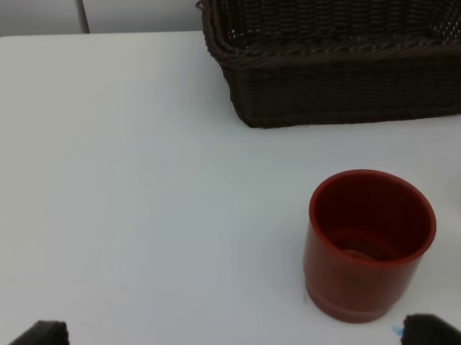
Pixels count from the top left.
> I'd like to know the width of the red cup located at <370, 240>. (Unit: mm) Don't use digits.
Seventy-nine millimetres.
> Length of the red cup located at <370, 240> (longest side) (mm)? Don't use digits.
One hundred sixteen millimetres.
